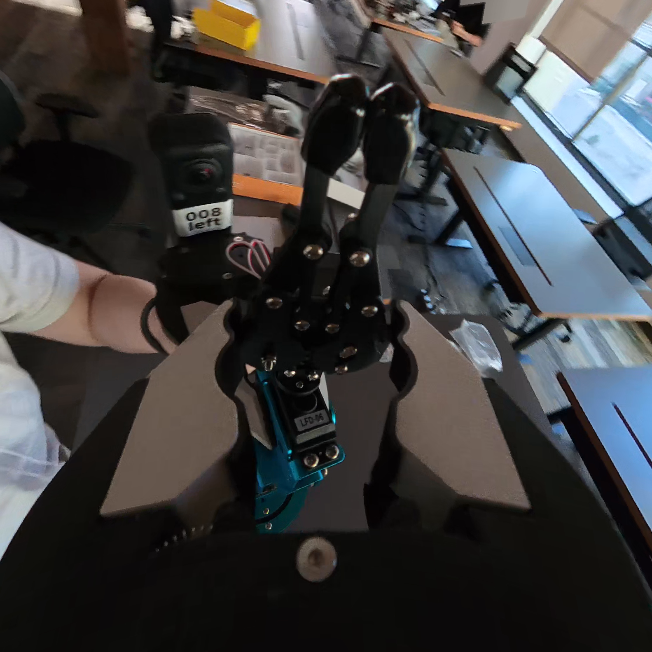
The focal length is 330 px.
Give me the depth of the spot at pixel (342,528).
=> 43.4 centimetres
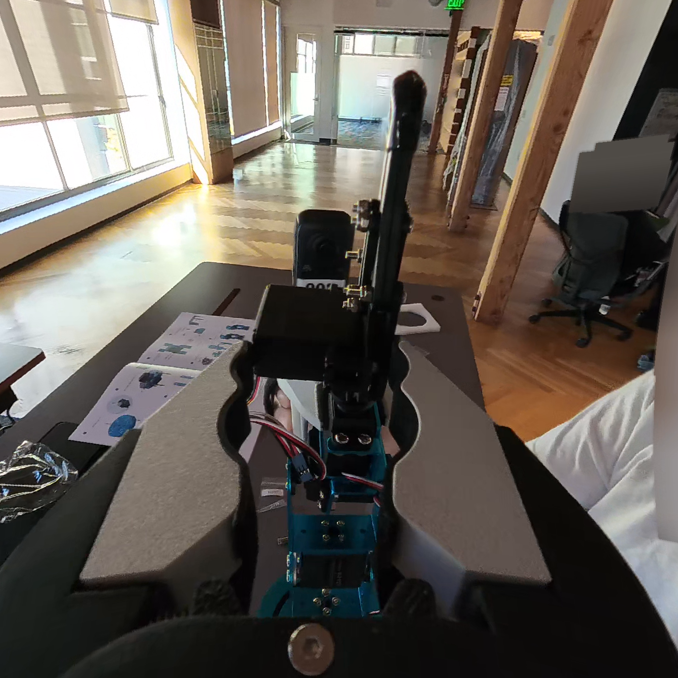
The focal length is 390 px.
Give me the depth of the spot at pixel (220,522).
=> 6.6 centimetres
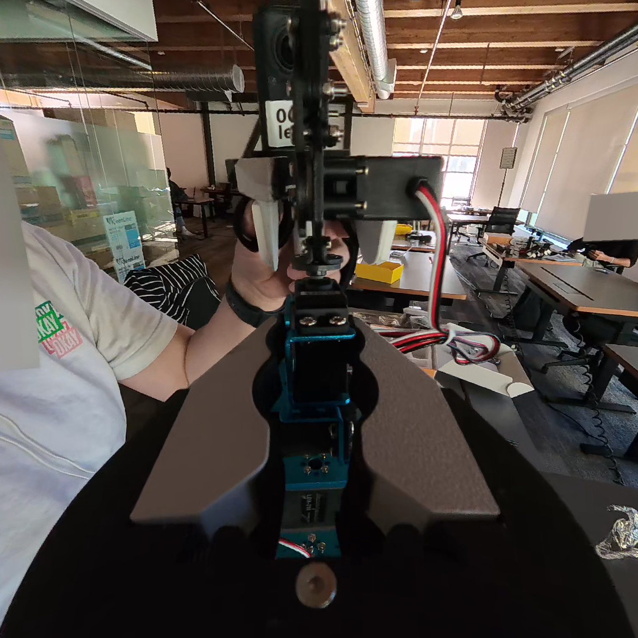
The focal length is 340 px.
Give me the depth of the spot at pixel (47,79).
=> 366.6 centimetres
